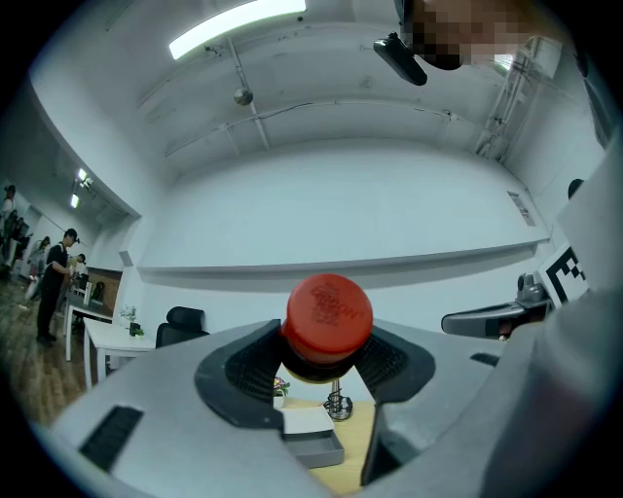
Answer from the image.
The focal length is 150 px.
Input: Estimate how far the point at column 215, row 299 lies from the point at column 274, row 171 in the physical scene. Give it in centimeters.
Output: roughly 134.4cm
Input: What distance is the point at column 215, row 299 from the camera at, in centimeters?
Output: roughly 103.8cm
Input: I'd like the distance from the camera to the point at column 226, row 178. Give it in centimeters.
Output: roughly 153.4cm
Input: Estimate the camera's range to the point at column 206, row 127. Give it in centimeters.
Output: roughly 145.4cm
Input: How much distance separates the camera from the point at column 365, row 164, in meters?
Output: roughly 1.313m
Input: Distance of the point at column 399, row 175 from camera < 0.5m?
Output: no
